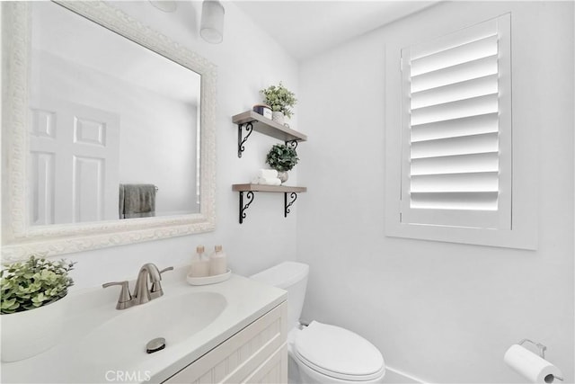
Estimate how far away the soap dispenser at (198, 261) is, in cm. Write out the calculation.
Edges: (198, 245), (198, 277)
True size ≈ 13.9 cm
Apparent size = 277 - 245 = 32 px
Focal length ≈ 230 px
Distance from the camera = focal length * true size / apparent size = 230 * 13.9 / 32 = 99.9 cm
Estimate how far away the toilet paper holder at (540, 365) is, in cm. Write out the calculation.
Edges: (512, 368), (558, 368)
True size ≈ 20.4 cm
Apparent size = 558 - 512 = 46 px
Distance from the camera = focal length * true size / apparent size = 230 * 20.4 / 46 = 102.0 cm
